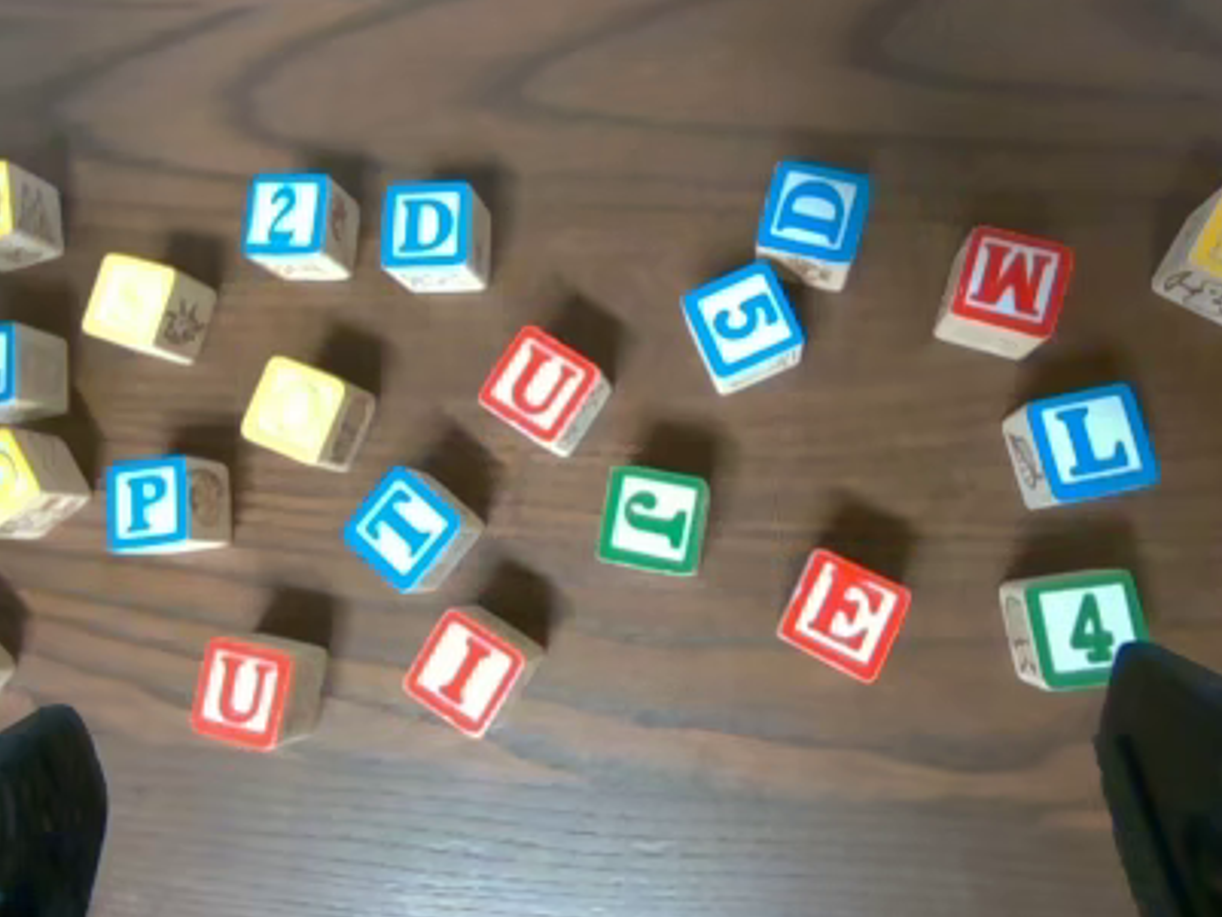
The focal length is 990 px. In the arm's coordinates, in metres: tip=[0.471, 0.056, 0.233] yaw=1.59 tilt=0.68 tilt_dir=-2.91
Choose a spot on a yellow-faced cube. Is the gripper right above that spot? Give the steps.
Yellow-faced cube: pixel (153, 303)
Where the gripper would land: (693, 675)
Gap right in the image ≈ -0.185 m
Gap up in the image ≈ 0.127 m
Image right, in the arm's axes = (cos(yaw), sin(yaw)) = (cos(1.59), sin(1.59)) = (-0.019, 1.000)
Image up, in the arm's axes = (-sin(yaw), cos(yaw)) = (-1.000, -0.019)
Move = gap right * image right + gap up * image up = -0.185 * (-0.019, 1.000) + 0.127 * (-1.000, -0.019) = (-0.123, -0.187) m
Goal = tip + move = (0.471, 0.056) + (-0.123, -0.187) = (0.348, -0.131) m
Distance to move = sqrt((-0.123)^2 + (-0.187)^2) = 0.224 m
Lined up (within 0.02 m)? 0.224 >= 0.02, so no
